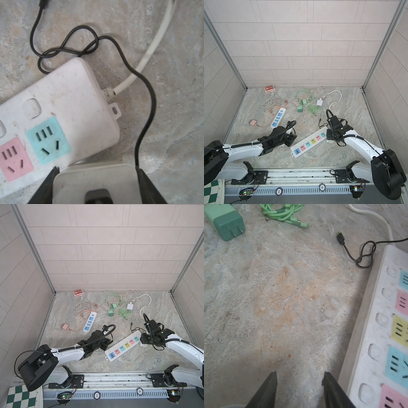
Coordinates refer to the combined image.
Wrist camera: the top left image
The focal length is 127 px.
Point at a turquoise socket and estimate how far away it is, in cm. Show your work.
Pixel: (48, 139)
Endpoints: (40, 123), (56, 158)
Size in the image = √((56 − 40)² + (158 − 123)²) = 38 px
Physical size ≈ 3.3 cm
Depth = focal length × physical size ÷ size in the image = 127 × 3.3 ÷ 38 = 11.0 cm
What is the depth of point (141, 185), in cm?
7.6
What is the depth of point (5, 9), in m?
0.142
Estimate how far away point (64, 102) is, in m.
0.111
